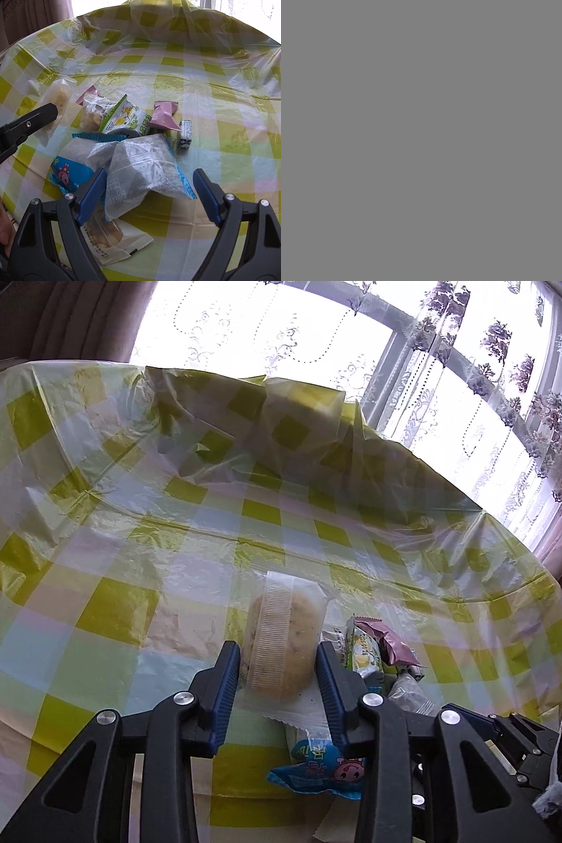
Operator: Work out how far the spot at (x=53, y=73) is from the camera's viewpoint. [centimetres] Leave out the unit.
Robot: 29.1
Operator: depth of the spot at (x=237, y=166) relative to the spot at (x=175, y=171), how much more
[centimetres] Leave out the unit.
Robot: 3.7
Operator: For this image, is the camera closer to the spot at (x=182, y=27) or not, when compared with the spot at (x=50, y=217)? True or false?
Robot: false
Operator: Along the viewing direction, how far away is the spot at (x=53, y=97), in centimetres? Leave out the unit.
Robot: 11.6
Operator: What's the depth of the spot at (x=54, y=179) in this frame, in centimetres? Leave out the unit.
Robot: 11.8
